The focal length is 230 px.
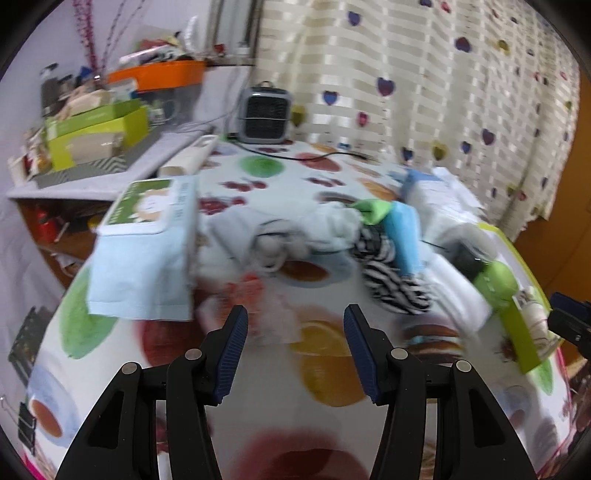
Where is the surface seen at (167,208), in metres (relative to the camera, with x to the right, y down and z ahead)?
(-0.103, -0.035, 0.162)

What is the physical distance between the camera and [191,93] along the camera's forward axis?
1.749ft

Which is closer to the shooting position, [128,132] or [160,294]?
[160,294]

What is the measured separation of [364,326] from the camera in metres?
0.10

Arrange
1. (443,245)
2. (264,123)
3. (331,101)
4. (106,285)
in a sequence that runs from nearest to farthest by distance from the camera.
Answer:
(106,285) → (443,245) → (264,123) → (331,101)

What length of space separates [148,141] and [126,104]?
11.7cm

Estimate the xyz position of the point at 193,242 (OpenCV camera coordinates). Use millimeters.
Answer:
(-82, -7, 173)

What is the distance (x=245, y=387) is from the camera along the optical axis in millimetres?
135

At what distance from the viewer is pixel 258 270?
20.1 cm

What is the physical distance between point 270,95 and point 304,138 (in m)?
0.24

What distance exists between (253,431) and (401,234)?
0.23 meters

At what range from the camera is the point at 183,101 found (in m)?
0.51

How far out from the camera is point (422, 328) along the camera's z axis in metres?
0.19

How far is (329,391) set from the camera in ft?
0.46

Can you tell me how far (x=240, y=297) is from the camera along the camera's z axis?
155 mm

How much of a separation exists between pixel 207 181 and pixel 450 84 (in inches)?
30.38

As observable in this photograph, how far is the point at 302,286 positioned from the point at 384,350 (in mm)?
133

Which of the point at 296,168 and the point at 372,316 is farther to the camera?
the point at 296,168

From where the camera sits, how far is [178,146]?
0.44 metres

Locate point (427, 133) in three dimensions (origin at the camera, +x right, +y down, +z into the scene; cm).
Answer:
(44.3, -39.2, 59.1)

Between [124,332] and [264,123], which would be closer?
[124,332]

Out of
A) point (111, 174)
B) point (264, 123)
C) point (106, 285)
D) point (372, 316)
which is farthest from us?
point (264, 123)

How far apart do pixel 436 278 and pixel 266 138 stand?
0.44m
